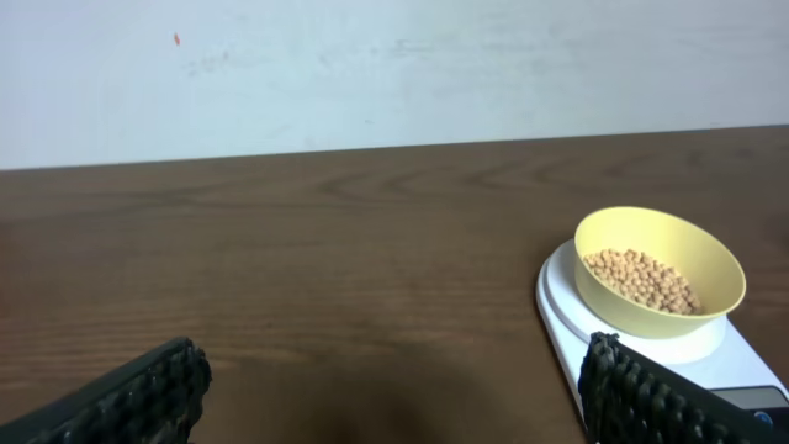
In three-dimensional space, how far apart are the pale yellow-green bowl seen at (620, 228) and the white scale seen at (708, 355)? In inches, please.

I'd say 5 in.

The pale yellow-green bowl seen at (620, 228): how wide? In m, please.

0.12 m

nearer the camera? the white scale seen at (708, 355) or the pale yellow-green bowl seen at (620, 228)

The white scale is nearer the lens.

